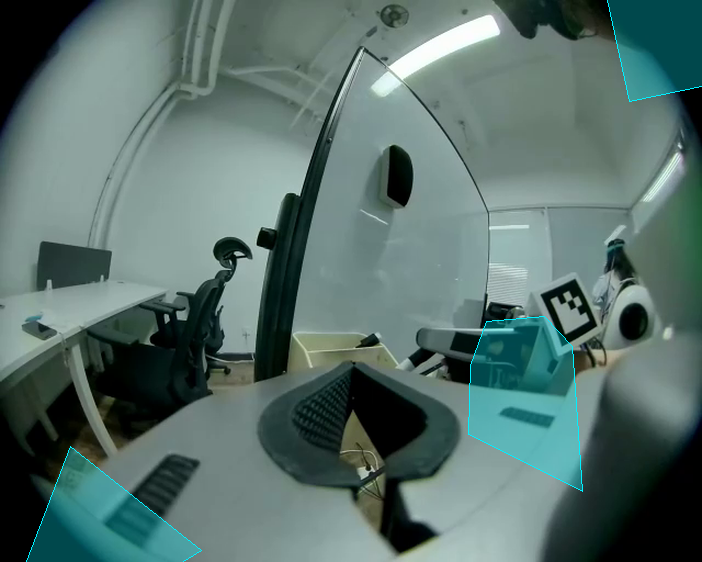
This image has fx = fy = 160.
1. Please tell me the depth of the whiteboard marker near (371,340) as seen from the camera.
about 22.9 centimetres
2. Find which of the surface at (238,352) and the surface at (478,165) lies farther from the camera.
the surface at (478,165)
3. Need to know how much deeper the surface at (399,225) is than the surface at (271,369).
about 13.1 centimetres
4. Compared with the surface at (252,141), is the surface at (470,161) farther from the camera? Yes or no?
yes
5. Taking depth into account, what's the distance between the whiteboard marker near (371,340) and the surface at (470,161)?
about 343.1 centimetres
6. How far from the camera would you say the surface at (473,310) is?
about 71.5 centimetres
